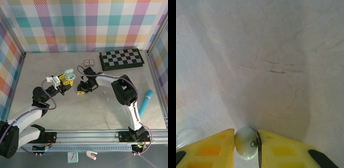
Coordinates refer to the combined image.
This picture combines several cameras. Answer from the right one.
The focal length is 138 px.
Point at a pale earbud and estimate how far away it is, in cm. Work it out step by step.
Position in the image: (246, 147)
Endpoints: (246, 127), (246, 159)
Apparent size = 159 - 127 = 32 px
Physical size ~ 2.1 cm
Depth = focal length * physical size / apparent size = 138 * 2.1 / 32 = 9.1 cm
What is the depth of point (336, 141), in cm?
5.9
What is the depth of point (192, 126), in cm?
18.3
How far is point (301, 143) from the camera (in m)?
0.070
